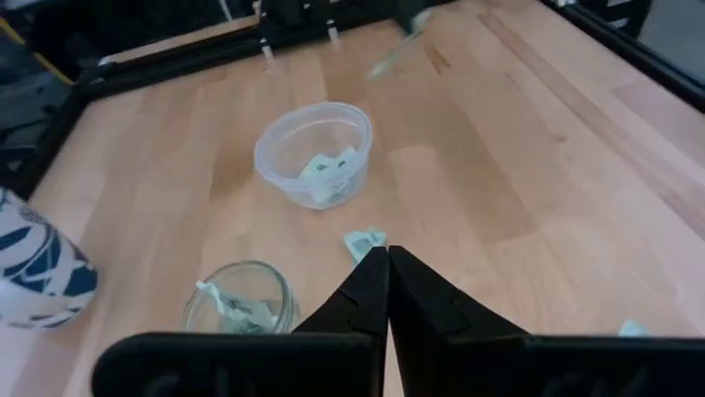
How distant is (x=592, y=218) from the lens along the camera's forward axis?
26.6cm

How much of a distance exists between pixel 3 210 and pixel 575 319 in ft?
1.27

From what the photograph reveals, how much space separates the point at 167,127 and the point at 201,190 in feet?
0.51

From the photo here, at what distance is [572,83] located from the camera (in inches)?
14.65

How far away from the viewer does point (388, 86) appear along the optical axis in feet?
1.42

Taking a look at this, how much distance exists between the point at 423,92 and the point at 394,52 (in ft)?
0.35

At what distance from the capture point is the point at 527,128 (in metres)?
0.34

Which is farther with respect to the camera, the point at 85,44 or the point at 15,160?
the point at 85,44

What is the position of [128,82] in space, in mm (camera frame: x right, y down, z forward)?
(-363, -191, 563)

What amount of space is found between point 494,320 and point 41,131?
0.64m

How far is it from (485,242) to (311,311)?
0.14 metres

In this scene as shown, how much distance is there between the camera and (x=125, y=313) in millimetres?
292

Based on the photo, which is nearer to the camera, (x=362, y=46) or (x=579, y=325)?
(x=579, y=325)

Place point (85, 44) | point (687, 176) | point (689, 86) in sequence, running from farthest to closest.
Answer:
point (85, 44) → point (689, 86) → point (687, 176)

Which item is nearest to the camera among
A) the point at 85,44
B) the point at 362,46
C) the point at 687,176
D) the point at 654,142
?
the point at 687,176

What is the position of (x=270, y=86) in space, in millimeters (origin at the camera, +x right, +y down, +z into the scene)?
(-117, -159, 489)

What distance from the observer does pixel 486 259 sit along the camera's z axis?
262mm

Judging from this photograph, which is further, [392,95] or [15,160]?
[15,160]

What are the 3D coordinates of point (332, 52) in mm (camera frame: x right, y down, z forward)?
(-35, -219, 520)

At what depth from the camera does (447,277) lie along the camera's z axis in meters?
0.26

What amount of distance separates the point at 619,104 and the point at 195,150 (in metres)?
0.45

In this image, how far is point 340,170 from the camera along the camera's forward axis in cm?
28.5

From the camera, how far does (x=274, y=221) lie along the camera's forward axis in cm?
32.7
